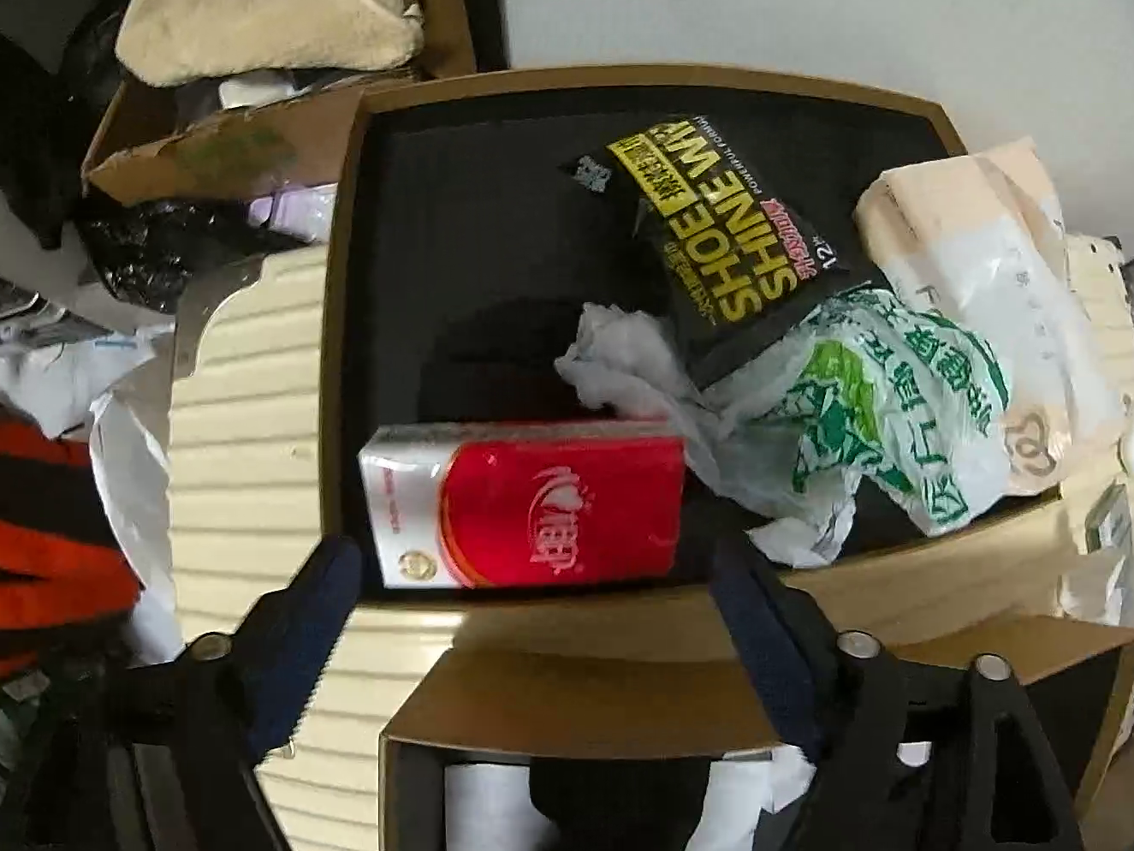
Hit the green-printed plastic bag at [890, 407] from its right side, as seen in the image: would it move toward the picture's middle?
yes
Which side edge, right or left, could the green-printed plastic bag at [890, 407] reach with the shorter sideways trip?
right
